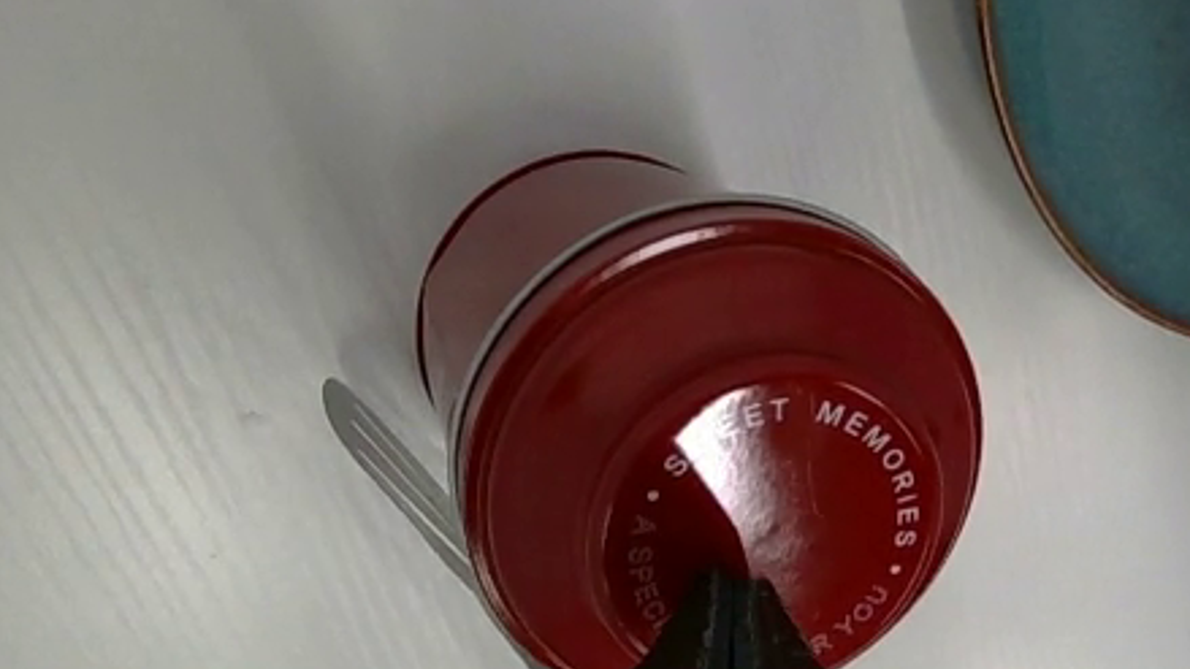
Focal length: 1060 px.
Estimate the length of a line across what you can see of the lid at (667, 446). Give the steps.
Physical span ~ 7.8 cm
Endpoints: (465, 467), (977, 414)
Apparent span = sqrt((977 - 465)**2 + (467 - 414)**2) = 515 px
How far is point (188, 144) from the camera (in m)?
0.213
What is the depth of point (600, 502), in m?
0.141
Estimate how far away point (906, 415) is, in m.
0.152
